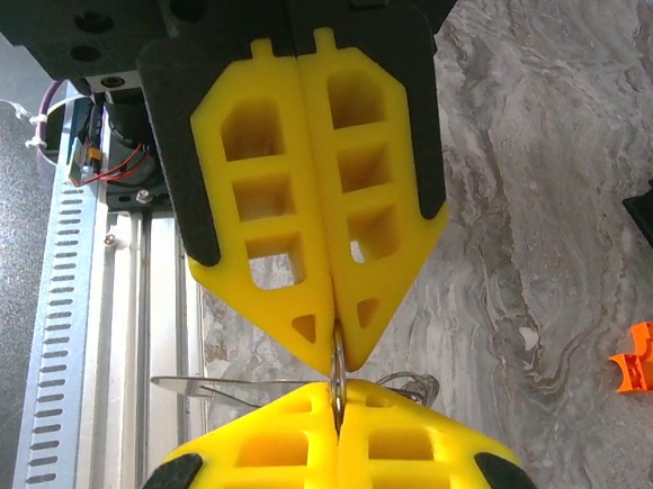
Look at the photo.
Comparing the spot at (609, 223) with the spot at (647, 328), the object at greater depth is the spot at (609, 223).
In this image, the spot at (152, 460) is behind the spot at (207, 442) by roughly 25.5 cm.
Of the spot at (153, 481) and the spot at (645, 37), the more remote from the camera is the spot at (645, 37).
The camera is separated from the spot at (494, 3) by 64.0 cm.
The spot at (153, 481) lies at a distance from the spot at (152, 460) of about 31.1 cm.
